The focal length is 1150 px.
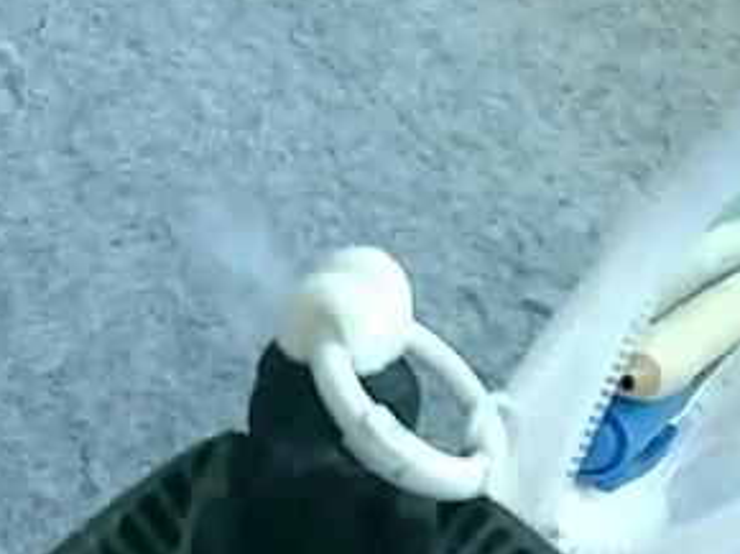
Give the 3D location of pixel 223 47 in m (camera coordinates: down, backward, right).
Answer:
(-0.073, -0.364, -0.047)

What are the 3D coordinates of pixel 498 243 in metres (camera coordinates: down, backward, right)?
(-0.010, -0.339, 0.038)

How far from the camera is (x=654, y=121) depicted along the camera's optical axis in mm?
394

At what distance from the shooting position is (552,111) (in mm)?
384

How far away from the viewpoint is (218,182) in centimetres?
32.8

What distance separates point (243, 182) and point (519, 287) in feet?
0.28

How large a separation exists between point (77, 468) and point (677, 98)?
0.25 m

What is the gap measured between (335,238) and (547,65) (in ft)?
0.39

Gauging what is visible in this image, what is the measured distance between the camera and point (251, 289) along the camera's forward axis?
0.31m

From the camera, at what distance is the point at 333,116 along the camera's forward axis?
1.168 feet

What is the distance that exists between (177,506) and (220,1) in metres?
0.29

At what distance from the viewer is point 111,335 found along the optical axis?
29.0 centimetres

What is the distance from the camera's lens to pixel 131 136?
330 millimetres

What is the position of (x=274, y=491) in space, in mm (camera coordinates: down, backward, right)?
(21, -111, -9)

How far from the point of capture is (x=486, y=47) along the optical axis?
1.299 feet

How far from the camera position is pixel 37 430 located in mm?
271
